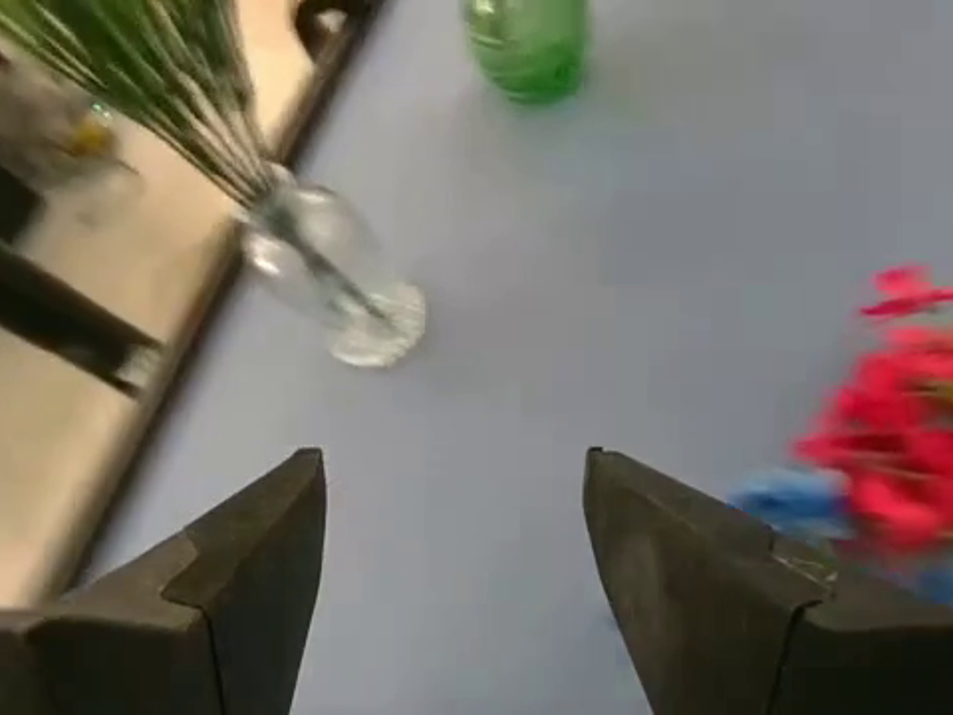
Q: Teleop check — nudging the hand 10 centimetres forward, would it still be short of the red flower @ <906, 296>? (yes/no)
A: Yes.
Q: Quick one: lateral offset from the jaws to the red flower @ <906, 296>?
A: 18.0 centimetres right.
